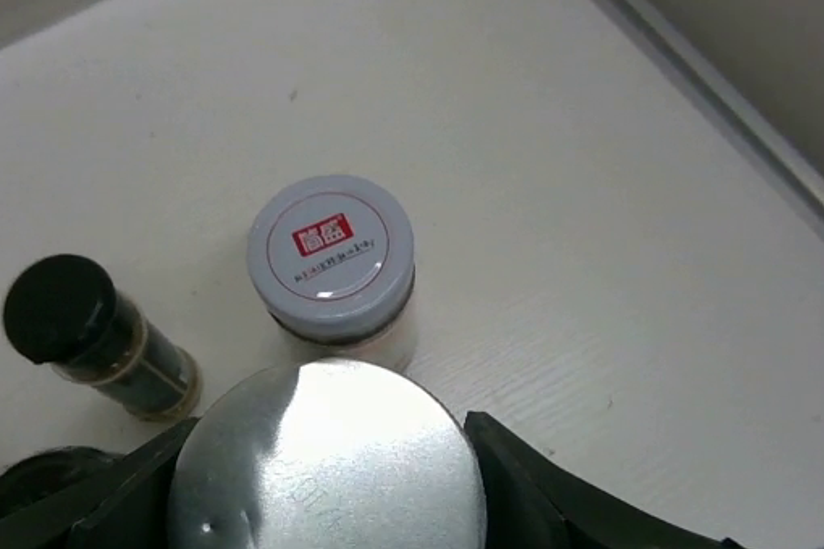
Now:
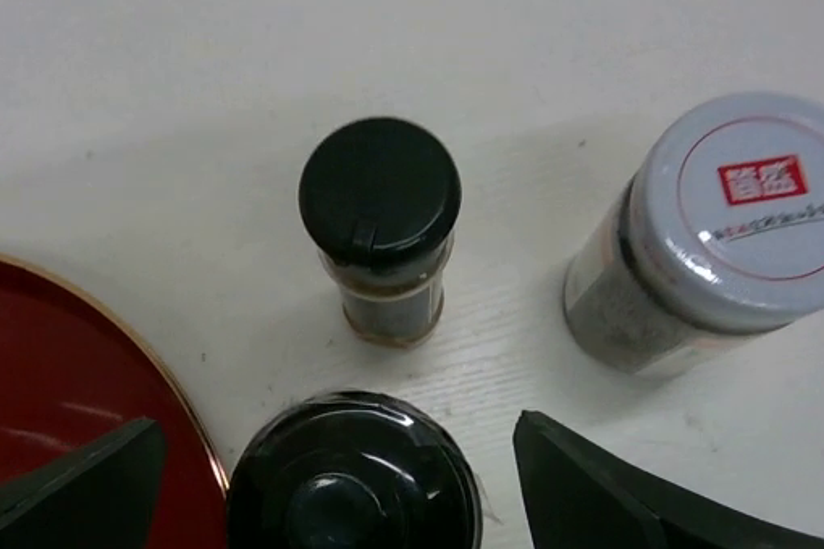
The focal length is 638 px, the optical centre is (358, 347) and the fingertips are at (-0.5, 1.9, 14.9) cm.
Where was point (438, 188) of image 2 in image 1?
[91, 291]
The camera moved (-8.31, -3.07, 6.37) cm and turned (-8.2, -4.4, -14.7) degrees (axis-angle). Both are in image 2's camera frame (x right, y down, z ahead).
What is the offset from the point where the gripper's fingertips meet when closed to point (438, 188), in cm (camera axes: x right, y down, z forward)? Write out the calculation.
Same point in image 1: (91, 291)
Lens distortion: small
With the camera's turn undone = (91, 291) rotated by (8.2, 4.4, 14.7) degrees = (174, 140)
Disparity in x = 174 - 438 = -264 px
Pixels from centre = 174 - 358 = -184 px
Depth = (focal length · move right - pixels from centre · move ahead) / disparity = (638 · (-8.31) - (-184) · 6.37) / (-264) = (-5301.78 - (-1172.08)) / (-264) = -4129.7 / (-264) = 15.6 cm
Right of the camera = (x - centre x) · depth / focal length = (438 - 358) · 15.6 / 638 = 2.0 cm
Down from the camera = (y - centre y) · depth / focal length = (188 - 347) · 15.6 / 638 = -3.9 cm
Offset = (right, down, depth) - fingertips = (2.0, -3.9, 15.6) - (-0.5, 1.9, 14.9) = (2.5, -5.8, 0.7) cm
Between the fingers? no
